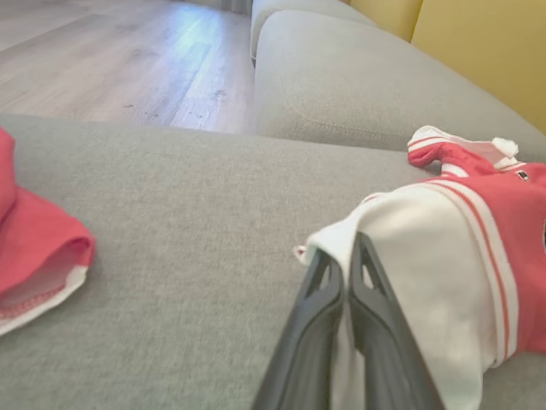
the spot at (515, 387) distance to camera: 14.0 centimeters
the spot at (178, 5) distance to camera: 300.1 centimeters
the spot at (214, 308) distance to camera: 16.8 centimeters
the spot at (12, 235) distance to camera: 18.4 centimeters
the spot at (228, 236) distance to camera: 20.9 centimeters
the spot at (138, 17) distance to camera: 243.6 centimeters
